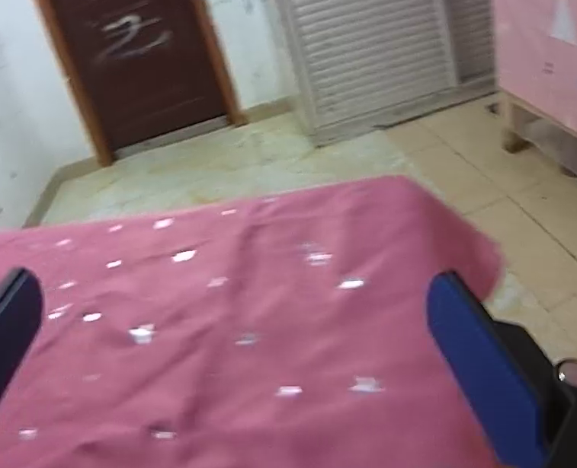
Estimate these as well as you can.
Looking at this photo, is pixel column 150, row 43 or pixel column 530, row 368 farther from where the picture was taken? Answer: pixel column 150, row 43
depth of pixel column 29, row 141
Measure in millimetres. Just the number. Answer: 2321
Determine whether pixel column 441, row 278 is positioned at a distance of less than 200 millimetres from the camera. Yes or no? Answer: Yes.
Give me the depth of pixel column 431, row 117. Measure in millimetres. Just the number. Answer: 2112
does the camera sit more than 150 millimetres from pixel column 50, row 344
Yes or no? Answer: Yes.
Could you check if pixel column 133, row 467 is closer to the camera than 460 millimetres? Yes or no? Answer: Yes.
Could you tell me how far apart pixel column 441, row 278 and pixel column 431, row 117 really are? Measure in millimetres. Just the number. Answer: 2171
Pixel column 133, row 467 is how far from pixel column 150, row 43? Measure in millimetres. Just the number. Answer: 2583
